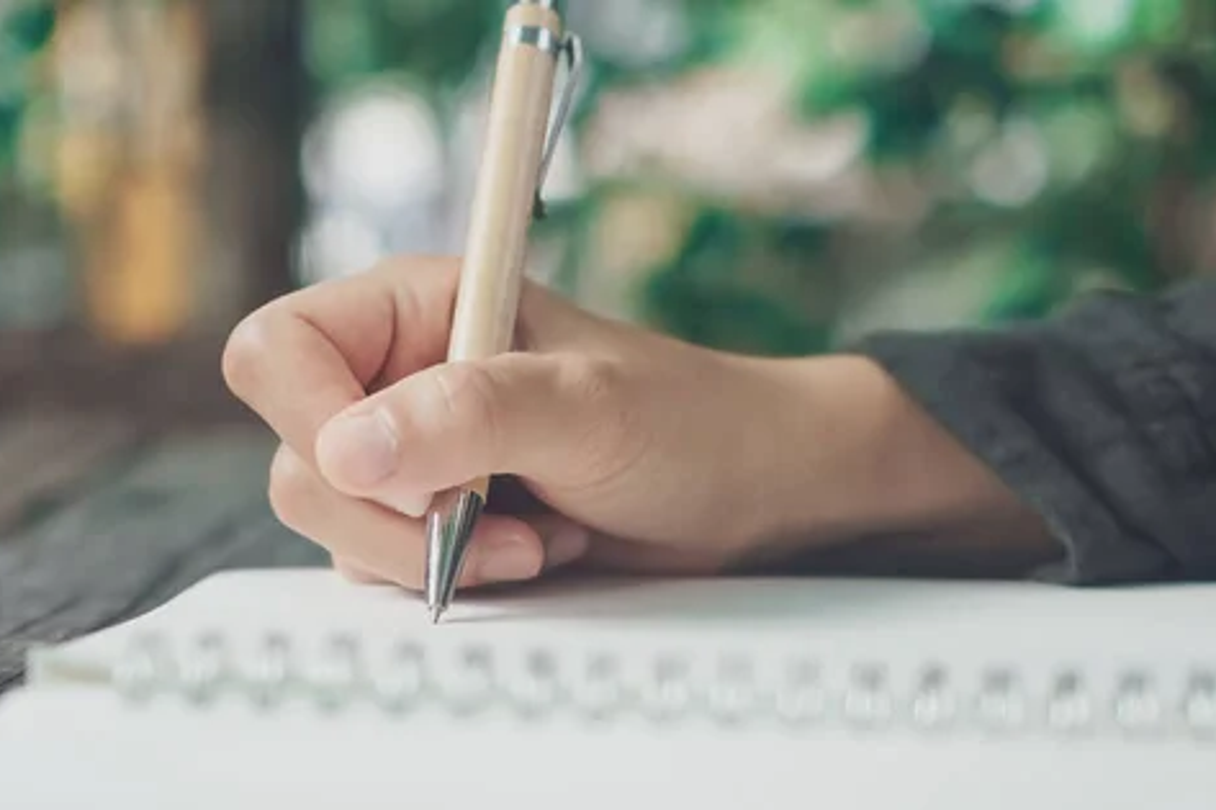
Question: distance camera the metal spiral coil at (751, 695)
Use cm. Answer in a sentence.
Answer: From the lens, the metal spiral coil at (751, 695) is about 40.5 centimeters away.

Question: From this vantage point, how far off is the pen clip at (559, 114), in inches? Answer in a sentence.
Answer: The camera sees the pen clip at (559, 114) at a depth of 21.2 inches.

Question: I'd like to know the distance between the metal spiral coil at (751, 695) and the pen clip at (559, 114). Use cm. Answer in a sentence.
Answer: The real-world distance between the metal spiral coil at (751, 695) and the pen clip at (559, 114) is approximately 17.2 centimeters.

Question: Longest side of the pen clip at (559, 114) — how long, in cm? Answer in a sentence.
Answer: Tip to tip, the pen clip at (559, 114) measures about 3.6 centimeters.

